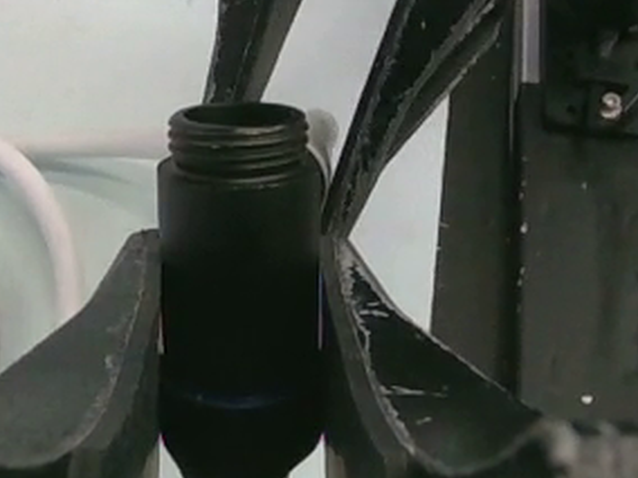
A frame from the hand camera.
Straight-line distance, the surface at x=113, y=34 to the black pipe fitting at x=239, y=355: 43 centimeters.
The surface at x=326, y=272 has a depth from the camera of 13 centimeters.
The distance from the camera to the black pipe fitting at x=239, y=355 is 13 centimeters.
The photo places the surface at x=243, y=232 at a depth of 12 centimeters.
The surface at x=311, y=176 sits 13 centimeters from the camera.
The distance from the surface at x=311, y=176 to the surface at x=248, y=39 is 5 centimeters.
